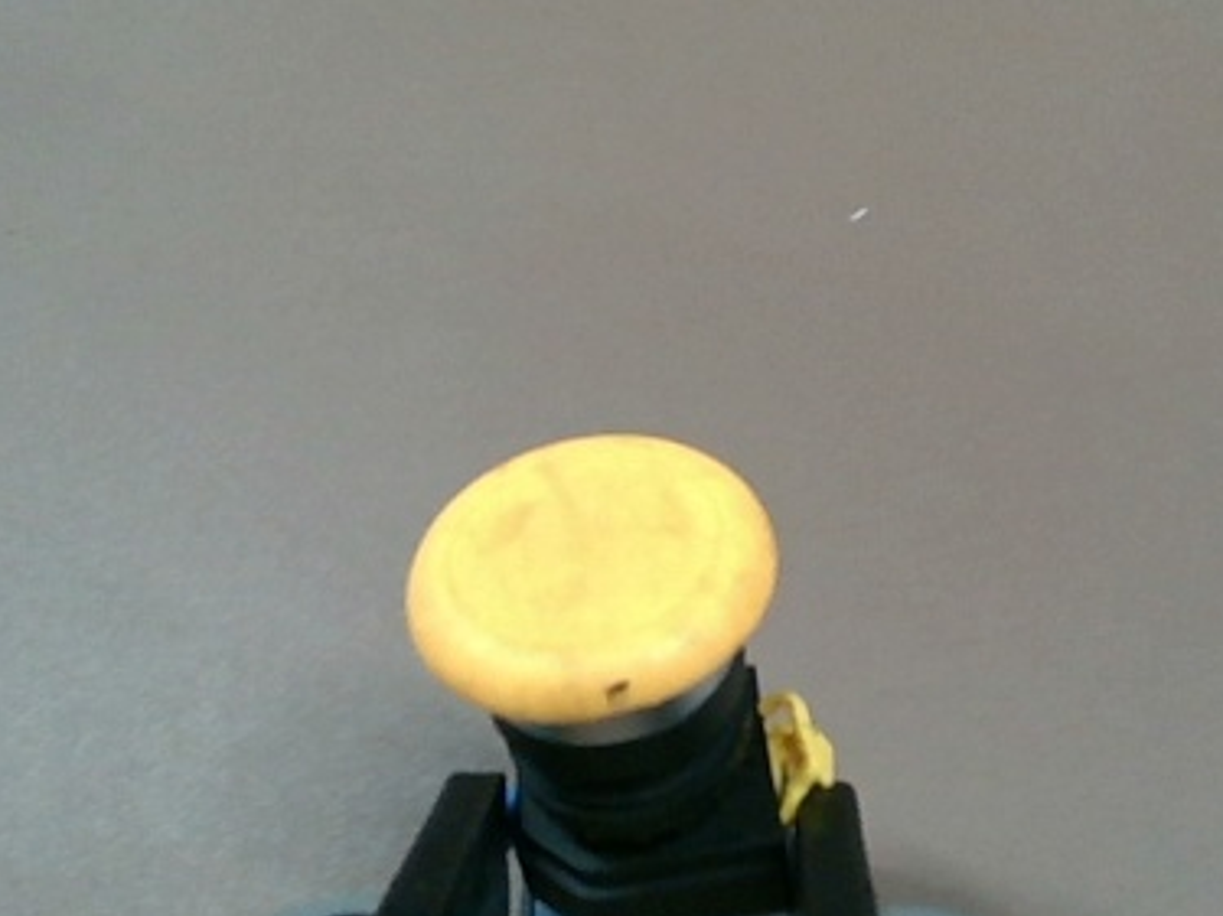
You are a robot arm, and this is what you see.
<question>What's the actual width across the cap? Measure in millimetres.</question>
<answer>37 mm.</answer>
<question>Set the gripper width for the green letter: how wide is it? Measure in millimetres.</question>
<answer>The camera can't see the green letter from here.</answer>
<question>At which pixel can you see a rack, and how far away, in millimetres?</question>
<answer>I can't answer that: there isn't a rack in the photo.</answer>
